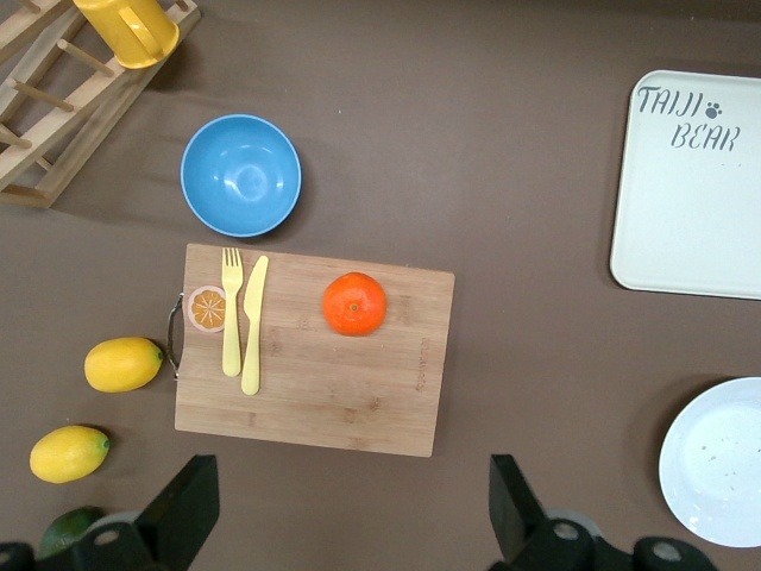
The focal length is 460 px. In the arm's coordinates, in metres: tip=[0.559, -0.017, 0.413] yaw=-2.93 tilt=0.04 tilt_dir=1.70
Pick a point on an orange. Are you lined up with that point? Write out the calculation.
Orange: pixel (354, 297)
Where the gripper would land: (376, 305)
Offset right in the picture ≈ -0.024 m
Offset up in the picture ≈ 0.009 m
Picture right, in the arm's axes = (cos(yaw), sin(yaw)) = (cos(-2.93), sin(-2.93)) = (-0.978, -0.210)
Picture up, in the arm's axes = (-sin(yaw), cos(yaw)) = (0.210, -0.978)
Move = offset right × picture right + offset up × picture up = -0.024 × (-0.978, -0.210) + 0.009 × (0.210, -0.978) = (0.025, -0.004) m
New position = tip + move = (0.559, -0.017) + (0.025, -0.004) = (0.584, -0.021) m
Distance to move = √(0.025² + (-0.004)²) = 0.025 m
Lined up (within 0.02 m)? 0.025 ≥ 0.02, so no
